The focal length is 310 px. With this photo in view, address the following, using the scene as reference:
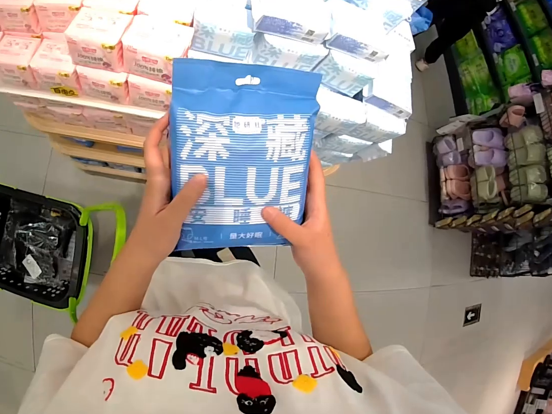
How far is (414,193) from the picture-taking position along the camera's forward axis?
2.014 metres

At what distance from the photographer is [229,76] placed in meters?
0.277

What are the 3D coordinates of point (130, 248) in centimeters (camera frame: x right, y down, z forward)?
(-15.0, 4.6, 29.6)

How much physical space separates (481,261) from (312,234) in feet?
7.389

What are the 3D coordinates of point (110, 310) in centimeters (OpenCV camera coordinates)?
(-18.9, 12.5, 30.8)

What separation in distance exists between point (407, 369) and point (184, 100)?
38.9 centimetres

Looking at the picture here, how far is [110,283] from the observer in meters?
0.304

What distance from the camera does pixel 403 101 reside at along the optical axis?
0.590 metres

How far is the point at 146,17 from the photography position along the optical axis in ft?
1.291

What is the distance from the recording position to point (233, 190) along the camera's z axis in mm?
297

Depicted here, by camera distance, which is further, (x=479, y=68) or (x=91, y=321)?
(x=479, y=68)

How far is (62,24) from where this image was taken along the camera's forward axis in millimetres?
385

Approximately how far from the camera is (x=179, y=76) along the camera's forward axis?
0.262 m

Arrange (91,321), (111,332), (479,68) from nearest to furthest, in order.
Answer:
(111,332) → (91,321) → (479,68)

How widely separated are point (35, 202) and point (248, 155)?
3.350ft

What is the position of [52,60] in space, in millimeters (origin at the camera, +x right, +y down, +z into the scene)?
(-389, -246, 388)

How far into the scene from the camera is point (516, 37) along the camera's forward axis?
1.540 metres

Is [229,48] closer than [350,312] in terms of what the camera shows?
No

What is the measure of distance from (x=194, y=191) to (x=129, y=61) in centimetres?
29.1

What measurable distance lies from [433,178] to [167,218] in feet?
6.977

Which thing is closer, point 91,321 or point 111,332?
point 111,332

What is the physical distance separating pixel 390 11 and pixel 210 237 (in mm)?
507

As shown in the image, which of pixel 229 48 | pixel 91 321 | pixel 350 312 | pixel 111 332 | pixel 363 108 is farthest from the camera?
pixel 363 108
